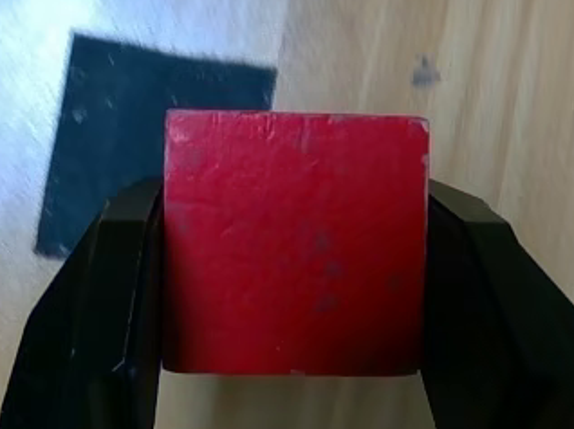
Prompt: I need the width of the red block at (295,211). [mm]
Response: 42mm.

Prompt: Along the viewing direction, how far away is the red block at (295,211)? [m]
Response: 0.113m.

